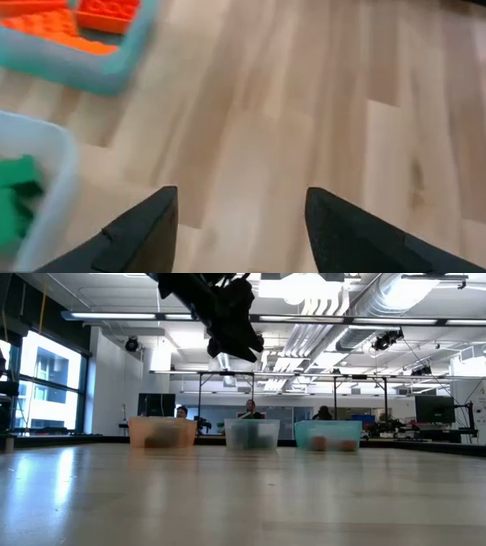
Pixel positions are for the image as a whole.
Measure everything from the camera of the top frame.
1. From where this photo was taken, how far away is the red blocks at (x=60, y=9)? Tell me briefly.
About 320 mm.
2. Find the distance between the spot at (x=427, y=7) and the camera. Tell me briefly.
About 455 mm from the camera.
3. What's the z-distance of the spot at (x=447, y=260) from the camera? Answer in a sentence.
I'd say 68 mm.
4. Out of the spot at (x=361, y=217) and the spot at (x=156, y=186), which is closer in? Answer in a sentence.
The spot at (x=361, y=217) is nearer.
